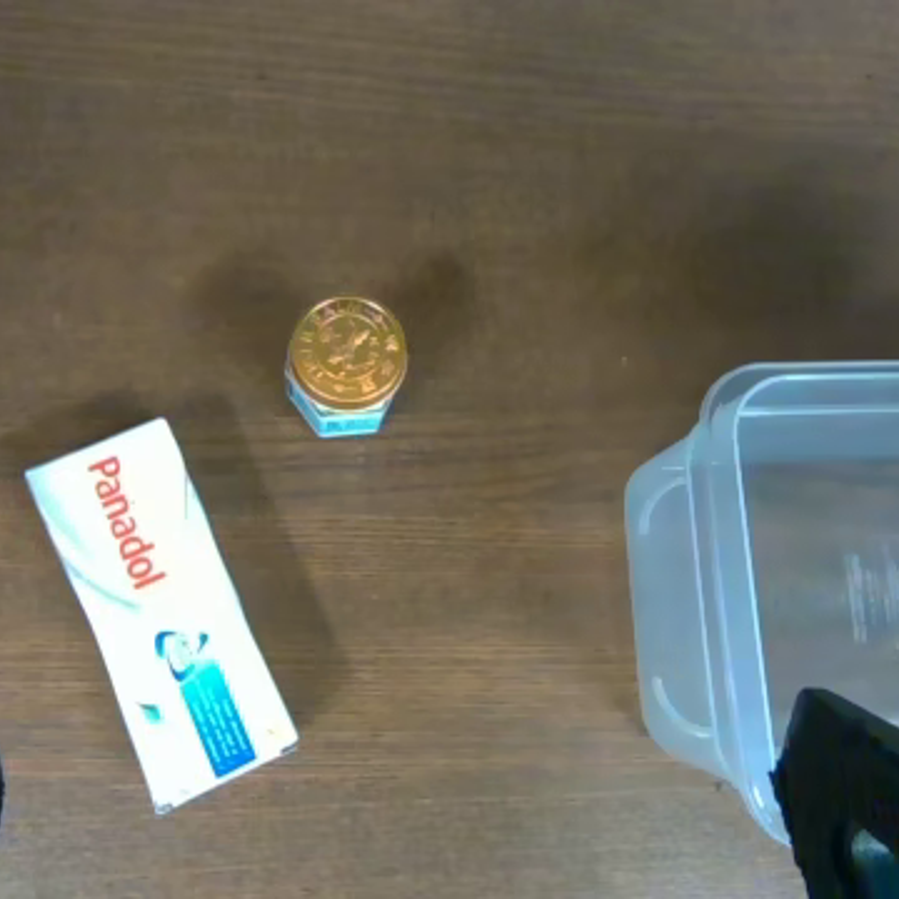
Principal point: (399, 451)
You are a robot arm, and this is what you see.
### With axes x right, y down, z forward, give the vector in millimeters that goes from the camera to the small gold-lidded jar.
-17, -29, 271

